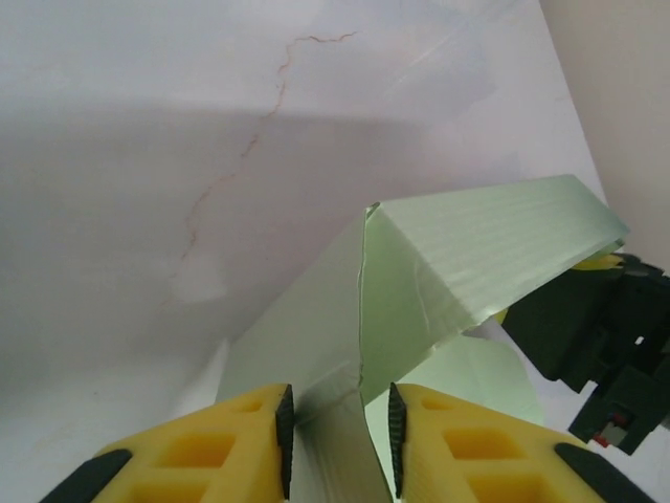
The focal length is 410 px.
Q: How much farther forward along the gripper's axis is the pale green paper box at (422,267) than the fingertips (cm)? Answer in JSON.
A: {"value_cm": 1.8}
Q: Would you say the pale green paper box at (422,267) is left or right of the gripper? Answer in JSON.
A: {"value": "right"}
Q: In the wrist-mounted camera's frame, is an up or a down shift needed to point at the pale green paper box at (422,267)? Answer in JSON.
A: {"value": "up"}
